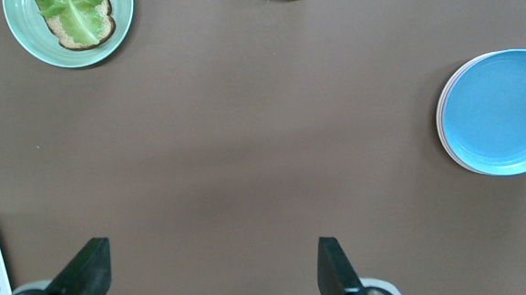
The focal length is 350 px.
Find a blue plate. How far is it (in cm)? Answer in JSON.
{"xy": [484, 107], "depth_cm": 56.4}
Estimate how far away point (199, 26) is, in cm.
55.9
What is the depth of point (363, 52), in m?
0.563
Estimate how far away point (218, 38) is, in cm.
56.1
